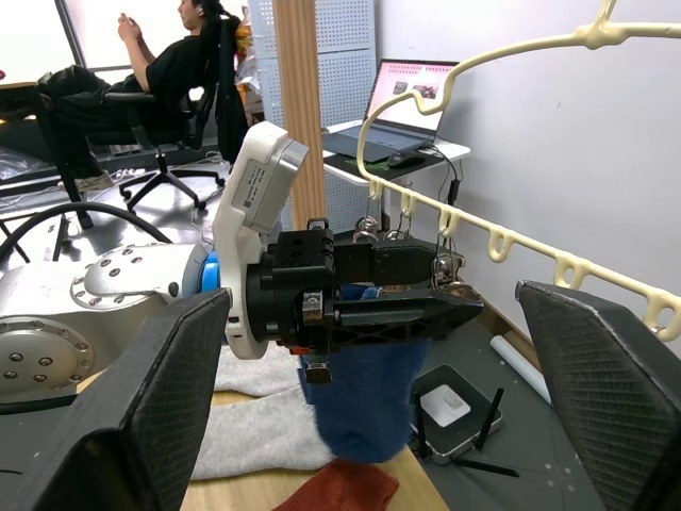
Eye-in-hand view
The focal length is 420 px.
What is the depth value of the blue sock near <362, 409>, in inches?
11.2 in
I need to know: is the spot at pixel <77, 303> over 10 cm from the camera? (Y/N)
Y
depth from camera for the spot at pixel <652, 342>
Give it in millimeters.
70 mm
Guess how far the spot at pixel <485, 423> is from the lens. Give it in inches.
38.1 in
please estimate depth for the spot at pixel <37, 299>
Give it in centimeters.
19.5 cm
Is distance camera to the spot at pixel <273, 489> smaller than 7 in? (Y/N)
N
